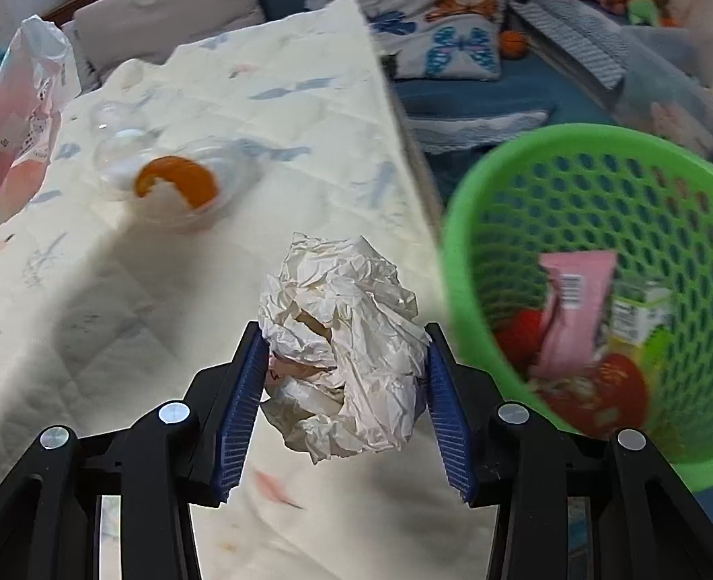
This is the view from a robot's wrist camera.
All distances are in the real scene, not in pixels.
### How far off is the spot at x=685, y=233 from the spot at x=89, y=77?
152.1 centimeters

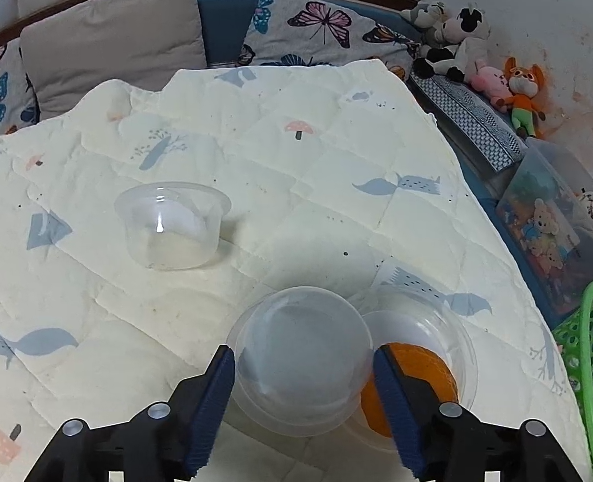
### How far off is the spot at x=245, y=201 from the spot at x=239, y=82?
17.9 centimeters

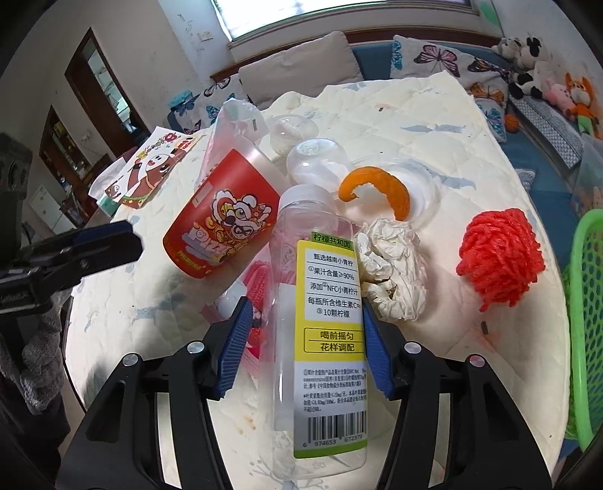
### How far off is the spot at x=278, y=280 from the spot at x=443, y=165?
21.3 centimeters

